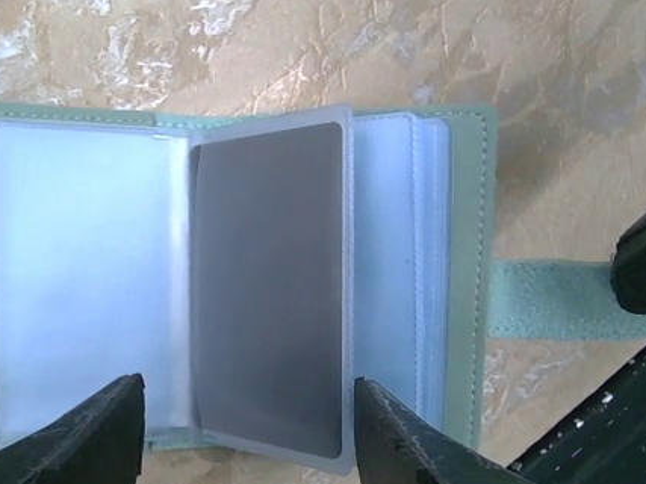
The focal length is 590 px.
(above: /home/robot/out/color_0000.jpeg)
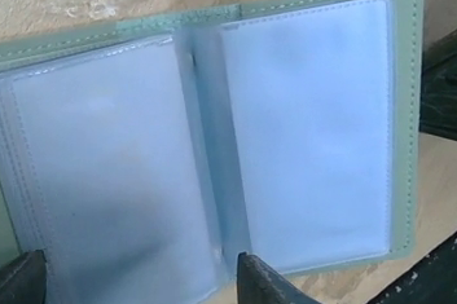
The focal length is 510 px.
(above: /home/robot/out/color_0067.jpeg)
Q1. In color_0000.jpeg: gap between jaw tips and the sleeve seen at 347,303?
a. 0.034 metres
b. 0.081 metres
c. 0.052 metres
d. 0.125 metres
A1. a.

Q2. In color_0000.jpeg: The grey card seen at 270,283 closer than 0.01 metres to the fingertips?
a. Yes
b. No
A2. b.

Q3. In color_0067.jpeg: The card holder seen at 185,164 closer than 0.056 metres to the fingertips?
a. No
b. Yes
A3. b.

